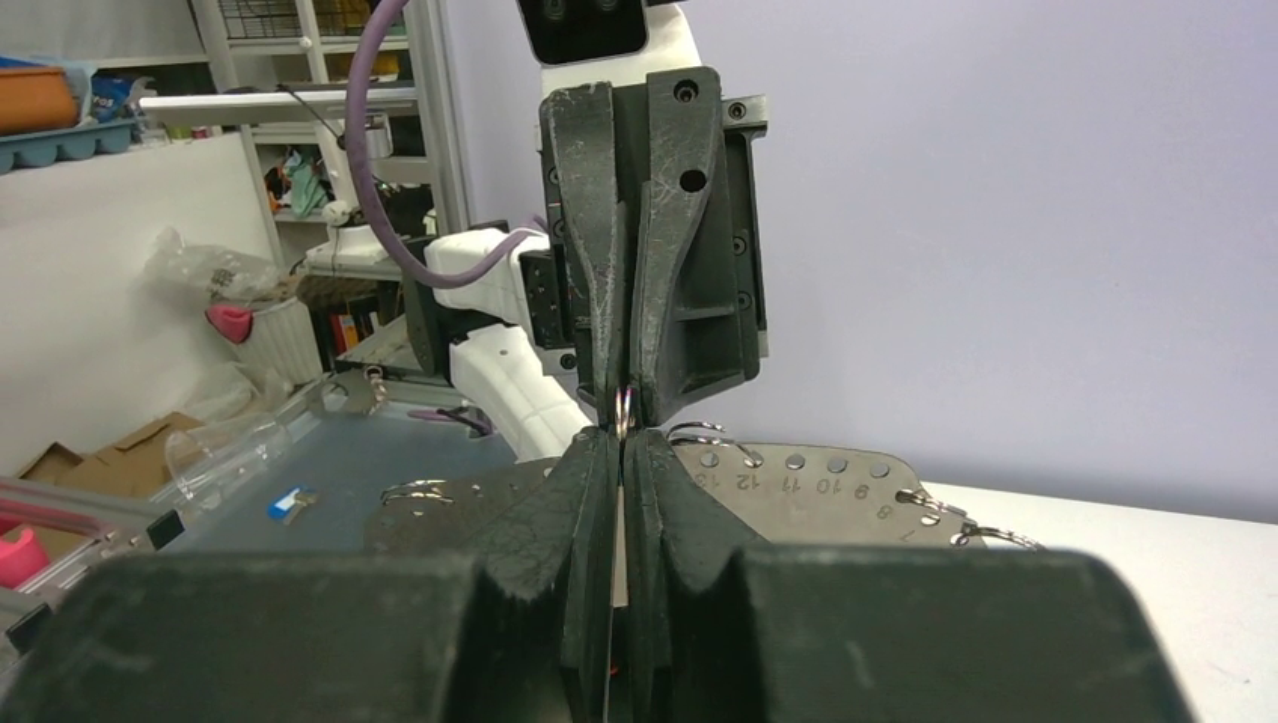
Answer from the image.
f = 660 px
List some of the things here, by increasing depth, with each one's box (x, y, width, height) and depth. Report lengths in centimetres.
1. blue plastic tray: [0, 119, 136, 56]; 193.9 cm
2. cardboard box: [17, 413, 185, 149]; 205.4 cm
3. clear plastic bag: [145, 227, 135, 74]; 235.9 cm
4. pink plastic object: [205, 304, 48, 41]; 240.4 cm
5. clear plastic bag: [179, 363, 113, 62]; 247.5 cm

